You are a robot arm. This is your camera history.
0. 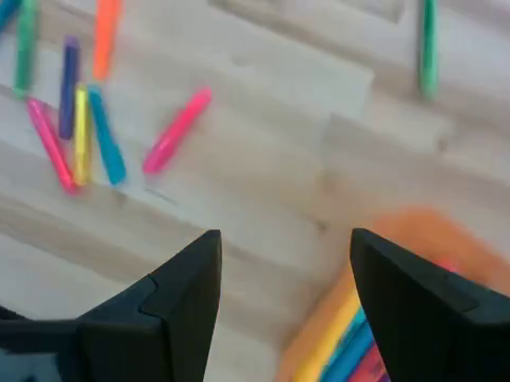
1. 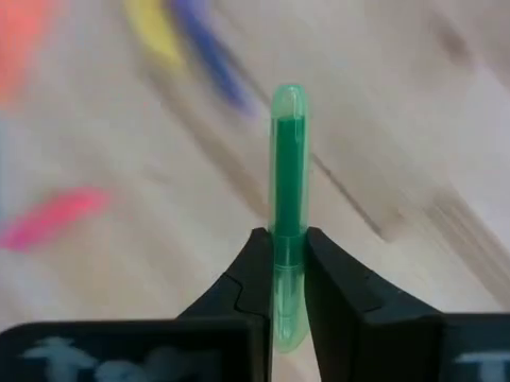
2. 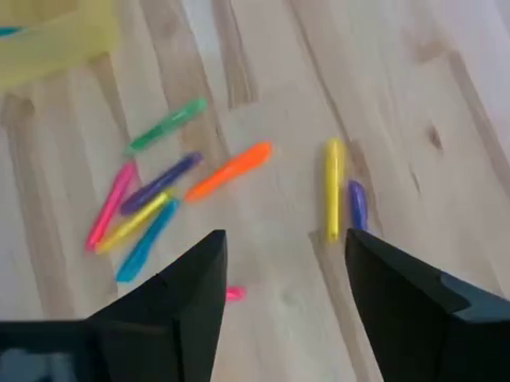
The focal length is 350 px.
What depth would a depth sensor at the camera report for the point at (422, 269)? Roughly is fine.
78 millimeters
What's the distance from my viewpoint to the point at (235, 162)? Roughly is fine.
306 millimeters
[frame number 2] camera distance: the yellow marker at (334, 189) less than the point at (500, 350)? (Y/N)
N
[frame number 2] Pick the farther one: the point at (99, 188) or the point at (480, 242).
the point at (99, 188)
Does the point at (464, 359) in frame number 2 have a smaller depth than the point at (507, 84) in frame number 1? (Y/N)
Y
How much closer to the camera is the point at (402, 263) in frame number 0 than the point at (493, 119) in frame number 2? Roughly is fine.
203 millimeters
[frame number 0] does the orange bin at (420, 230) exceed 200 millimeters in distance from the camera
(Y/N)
Y
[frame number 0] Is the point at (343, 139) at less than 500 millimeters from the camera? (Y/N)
Y
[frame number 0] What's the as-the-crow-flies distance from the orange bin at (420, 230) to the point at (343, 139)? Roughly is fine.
98 millimeters
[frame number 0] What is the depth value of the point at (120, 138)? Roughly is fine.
300 millimeters
